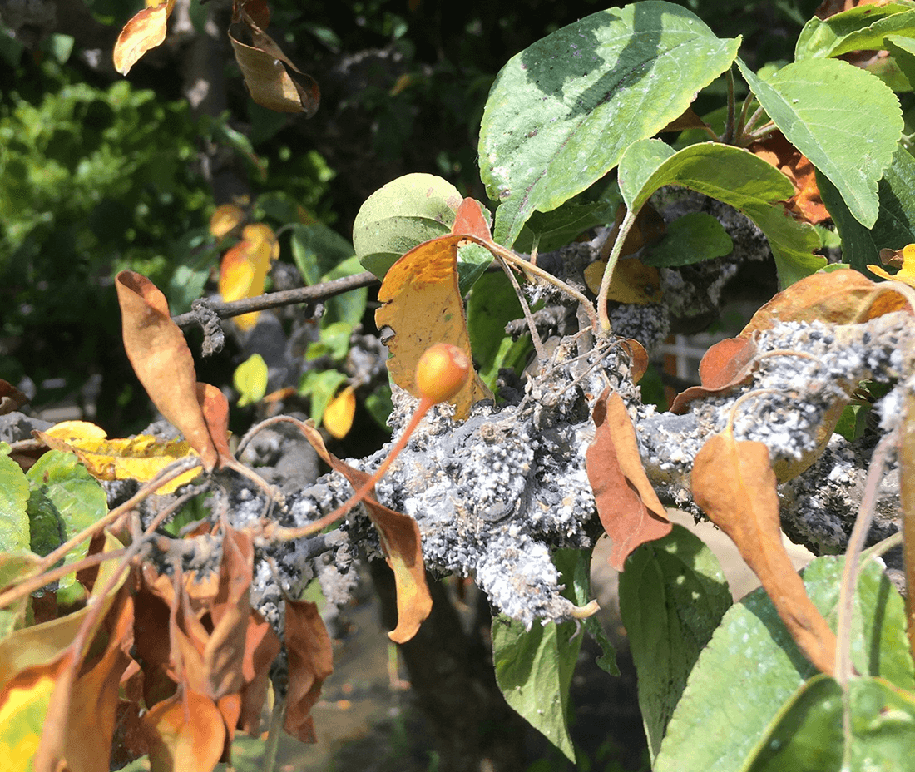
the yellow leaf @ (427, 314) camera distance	22.0 centimeters
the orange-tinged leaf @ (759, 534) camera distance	17.3 centimeters
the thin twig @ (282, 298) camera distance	25.7 centimeters
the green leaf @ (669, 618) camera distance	24.9 centimeters
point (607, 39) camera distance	24.1 centimeters
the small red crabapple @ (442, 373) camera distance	17.8 centimeters
